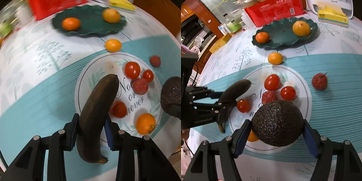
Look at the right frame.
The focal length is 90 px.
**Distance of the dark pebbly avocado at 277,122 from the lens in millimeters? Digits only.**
88

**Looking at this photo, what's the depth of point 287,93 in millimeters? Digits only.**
148

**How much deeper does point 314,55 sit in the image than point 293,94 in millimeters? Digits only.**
38

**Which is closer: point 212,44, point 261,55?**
point 261,55

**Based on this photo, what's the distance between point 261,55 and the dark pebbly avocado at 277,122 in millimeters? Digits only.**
226

